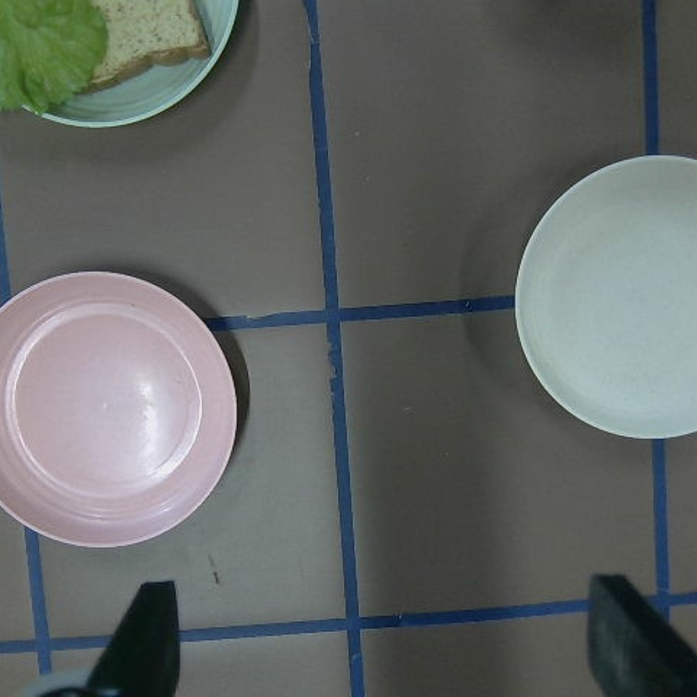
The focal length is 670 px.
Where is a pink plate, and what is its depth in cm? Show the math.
Pixel: (98, 408)
Edge pixels: (97, 272), (97, 546)
Span in pixels = 546 - 272 = 274 px
True span ~ 20.7 cm
Depth = focal length * true span / span in pixels = 670 * 20.7 / 274 = 50.6 cm
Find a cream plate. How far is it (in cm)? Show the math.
Pixel: (654, 294)
Edge pixels: (651, 156), (651, 439)
Span in pixels = 439 - 156 = 283 px
True span ~ 20.5 cm
Depth = focal length * true span / span in pixels = 670 * 20.5 / 283 = 48.5 cm
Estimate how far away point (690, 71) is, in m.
0.49
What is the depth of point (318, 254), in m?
0.51
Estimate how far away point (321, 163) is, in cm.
50.0
